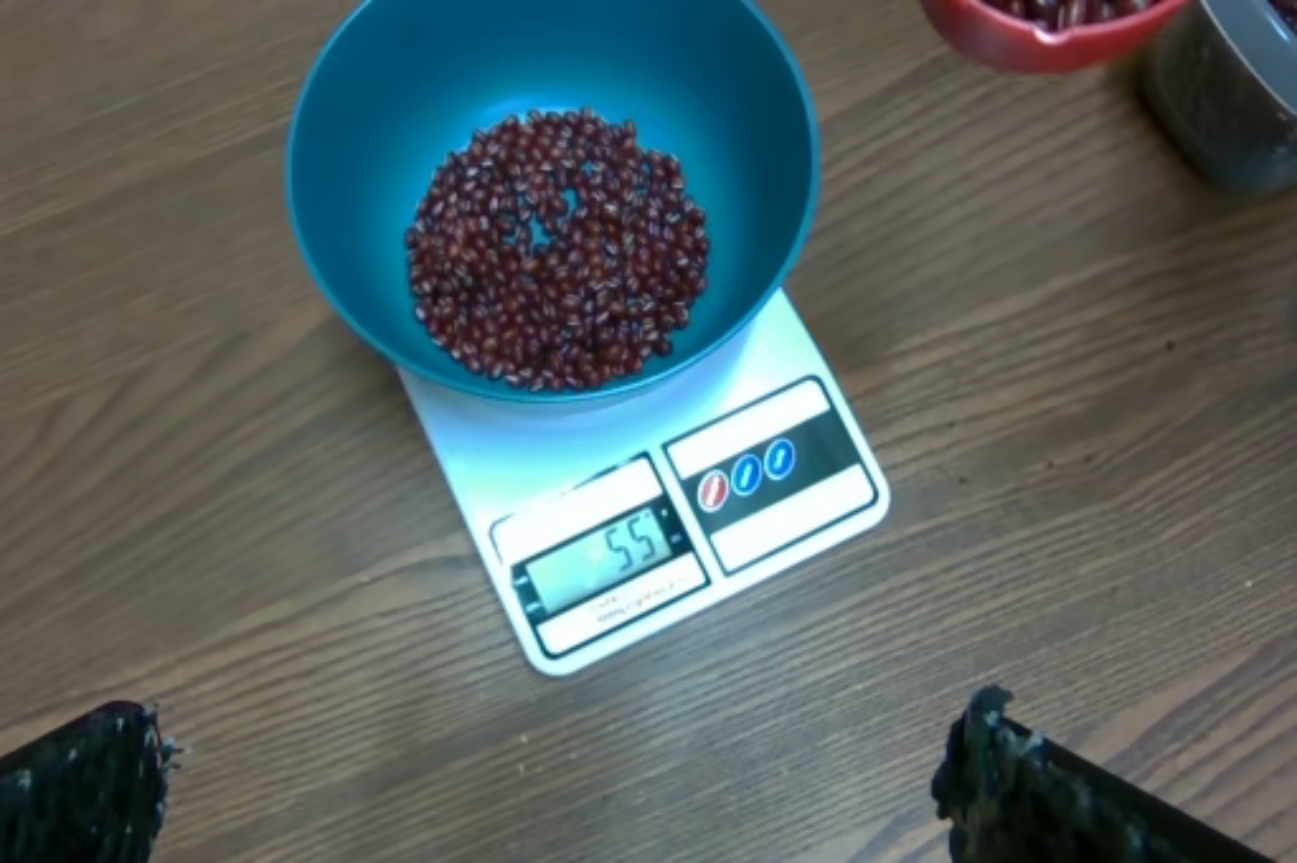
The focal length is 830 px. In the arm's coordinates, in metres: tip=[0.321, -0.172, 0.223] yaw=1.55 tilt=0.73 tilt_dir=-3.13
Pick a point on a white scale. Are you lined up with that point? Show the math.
White scale: at (648, 498)
Spot straight below the gripper: (574, 708)
Gap right in the picture ~ 0.027 m
Gap up in the picture ~ 0.078 m
Picture right, in the arm's axes = (cos(yaw), sin(yaw)) = (cos(1.55), sin(1.55)) = (0.021, 1.000)
Picture up, in the arm's axes = (-sin(yaw), cos(yaw)) = (-1.000, 0.021)
Move = gap right * picture right + gap up * picture up = 0.027 * (0.021, 1.000) + 0.078 * (-1.000, 0.021) = (-0.077, 0.029) m
Target = tip + move = (0.321, -0.172) + (-0.077, 0.029) = (0.244, -0.143) m
Length of the move = sqrt((-0.077)**2 + 0.029**2) = 0.082 m
Lined up (within 0.02 m)? 0.082 >= 0.02, so no
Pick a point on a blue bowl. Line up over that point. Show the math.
Blue bowl: at (435, 64)
Spot straight below the gripper: (574, 708)
Gap right in the picture ~ -0.053 m
Gap up in the picture ~ 0.230 m
Picture right, in the arm's axes = (cos(yaw), sin(yaw)) = (cos(1.55), sin(1.55)) = (0.021, 1.000)
Picture up, in the arm's axes = (-sin(yaw), cos(yaw)) = (-1.000, 0.021)
Move = gap right * picture right + gap up * picture up = -0.053 * (0.021, 1.000) + 0.230 * (-1.000, 0.021) = (-0.231, -0.048) m
Target = tip + move = (0.321, -0.172) + (-0.231, -0.048) = (0.090, -0.220) m
Length of the move = sqrt((-0.231)**2 + (-0.048)**2) = 0.236 m
Already lined up (within 0.02 m)? 0.236 >= 0.02, so no
